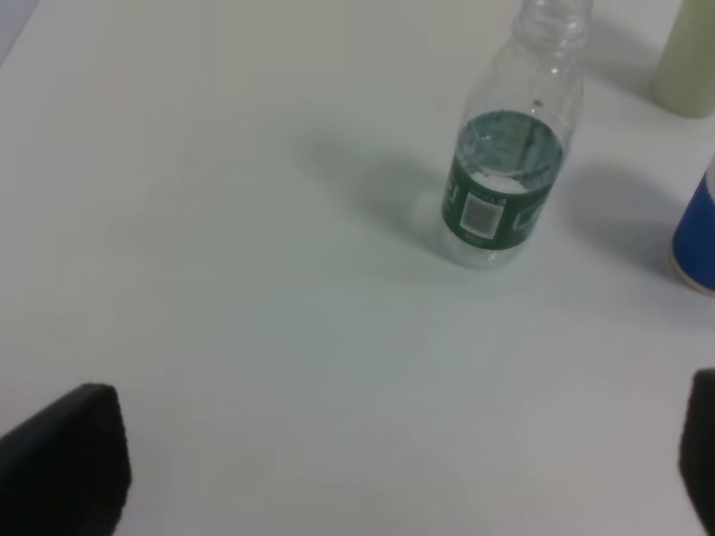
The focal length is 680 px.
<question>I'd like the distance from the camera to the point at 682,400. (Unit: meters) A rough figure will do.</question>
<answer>0.36 meters.</answer>
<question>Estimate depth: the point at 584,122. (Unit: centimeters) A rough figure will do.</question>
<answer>50 centimeters.</answer>
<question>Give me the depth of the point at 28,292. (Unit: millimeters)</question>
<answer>388 millimeters.</answer>
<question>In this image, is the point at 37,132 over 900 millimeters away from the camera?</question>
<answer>No.</answer>
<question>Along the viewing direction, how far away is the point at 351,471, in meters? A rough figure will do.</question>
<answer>0.33 meters.</answer>
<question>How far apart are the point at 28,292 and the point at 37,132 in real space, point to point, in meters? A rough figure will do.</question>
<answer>0.14 meters.</answer>
